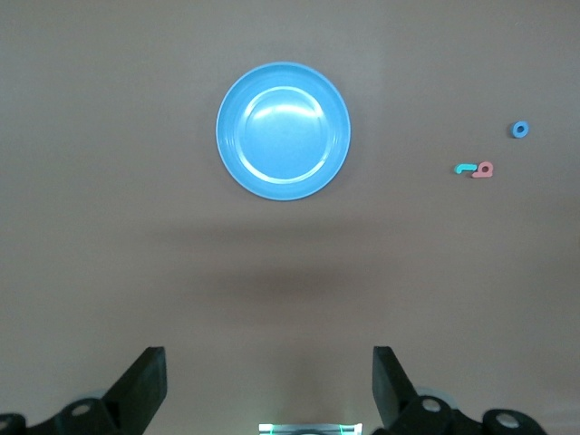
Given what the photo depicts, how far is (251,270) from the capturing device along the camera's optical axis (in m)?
0.585

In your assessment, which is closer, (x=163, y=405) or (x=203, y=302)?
(x=203, y=302)

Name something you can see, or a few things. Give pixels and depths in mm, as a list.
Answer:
- empty blue plate (283, 130): 534 mm

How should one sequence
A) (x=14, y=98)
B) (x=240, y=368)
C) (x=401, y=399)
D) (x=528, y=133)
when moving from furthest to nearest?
1. (x=240, y=368)
2. (x=528, y=133)
3. (x=14, y=98)
4. (x=401, y=399)

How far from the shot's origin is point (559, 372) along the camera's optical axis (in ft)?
2.136

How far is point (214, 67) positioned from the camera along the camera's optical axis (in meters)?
0.514

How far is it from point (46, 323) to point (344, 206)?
0.541 meters

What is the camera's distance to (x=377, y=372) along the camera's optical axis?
140 millimetres

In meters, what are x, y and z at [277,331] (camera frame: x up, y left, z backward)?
(-0.191, 0.026, -0.610)

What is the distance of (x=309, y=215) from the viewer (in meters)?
0.568

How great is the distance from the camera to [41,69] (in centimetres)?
50.6

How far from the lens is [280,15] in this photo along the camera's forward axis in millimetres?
502

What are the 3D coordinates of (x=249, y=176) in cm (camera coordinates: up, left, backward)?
(7.0, 6.6, -54.2)

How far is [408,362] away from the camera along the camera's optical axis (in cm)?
63.4

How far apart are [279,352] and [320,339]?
0.076 meters

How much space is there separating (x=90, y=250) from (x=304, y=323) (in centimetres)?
37.4

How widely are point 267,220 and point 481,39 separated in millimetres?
423

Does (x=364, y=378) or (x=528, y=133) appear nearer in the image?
(x=528, y=133)
